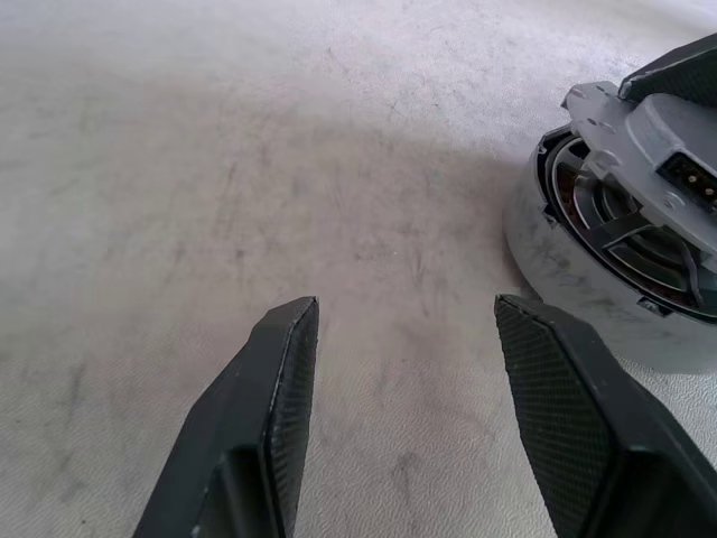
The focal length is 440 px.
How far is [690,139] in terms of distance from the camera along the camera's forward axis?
0.371ft

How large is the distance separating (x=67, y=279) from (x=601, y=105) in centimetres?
16.3

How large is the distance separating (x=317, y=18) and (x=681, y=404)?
23.6cm

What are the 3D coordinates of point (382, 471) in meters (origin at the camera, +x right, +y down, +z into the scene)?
(0.006, 0.046, 0.102)

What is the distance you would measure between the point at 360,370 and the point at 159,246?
0.226 ft

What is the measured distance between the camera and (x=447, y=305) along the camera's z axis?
13.6cm

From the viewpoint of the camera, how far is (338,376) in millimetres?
114

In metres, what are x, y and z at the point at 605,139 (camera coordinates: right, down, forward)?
(0.069, -0.037, 0.119)

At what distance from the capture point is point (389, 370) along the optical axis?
11.8 centimetres

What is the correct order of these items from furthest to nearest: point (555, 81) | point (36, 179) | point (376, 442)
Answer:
point (555, 81)
point (36, 179)
point (376, 442)

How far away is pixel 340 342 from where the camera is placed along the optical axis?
12.1 cm

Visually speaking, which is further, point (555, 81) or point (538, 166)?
point (555, 81)

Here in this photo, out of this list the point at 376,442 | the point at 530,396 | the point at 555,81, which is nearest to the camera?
the point at 530,396

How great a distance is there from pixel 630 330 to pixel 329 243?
93 mm

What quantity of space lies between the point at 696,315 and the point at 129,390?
5.66 inches

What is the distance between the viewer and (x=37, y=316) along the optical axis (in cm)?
10.9

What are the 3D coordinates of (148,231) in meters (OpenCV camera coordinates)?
(-0.062, -0.013, 0.132)

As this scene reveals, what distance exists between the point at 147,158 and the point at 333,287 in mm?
80

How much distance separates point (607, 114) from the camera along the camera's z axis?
130 millimetres

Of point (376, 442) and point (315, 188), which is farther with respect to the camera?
point (315, 188)

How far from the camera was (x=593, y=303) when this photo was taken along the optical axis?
0.127 meters

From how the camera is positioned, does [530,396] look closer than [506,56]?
Yes

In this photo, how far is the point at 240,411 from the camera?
6.2 centimetres
